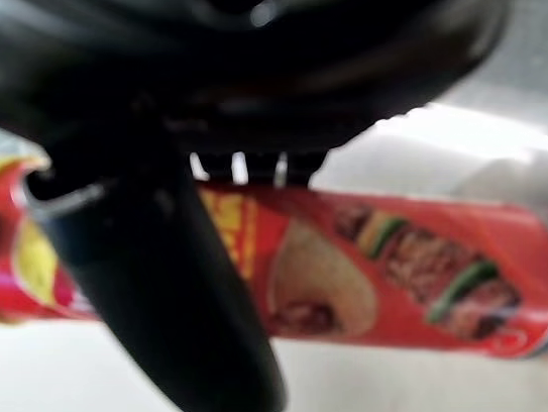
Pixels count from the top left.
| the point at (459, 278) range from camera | 99 mm |
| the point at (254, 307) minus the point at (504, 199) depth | -60 mm |
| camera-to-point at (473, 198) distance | 153 mm |
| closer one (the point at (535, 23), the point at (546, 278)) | the point at (546, 278) |
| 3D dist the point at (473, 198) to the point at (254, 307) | 130 mm |
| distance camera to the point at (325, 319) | 98 mm |
